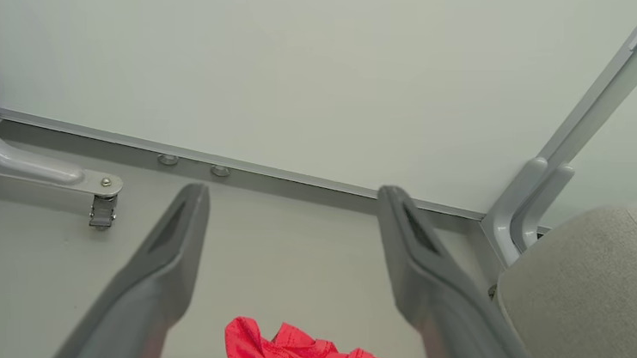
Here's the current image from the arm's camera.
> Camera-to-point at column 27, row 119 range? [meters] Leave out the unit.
0.680
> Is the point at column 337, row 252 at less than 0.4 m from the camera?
Nope
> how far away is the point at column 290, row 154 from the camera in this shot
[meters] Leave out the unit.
0.778
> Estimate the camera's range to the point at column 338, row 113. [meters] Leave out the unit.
0.739
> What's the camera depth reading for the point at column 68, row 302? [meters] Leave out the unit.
0.536
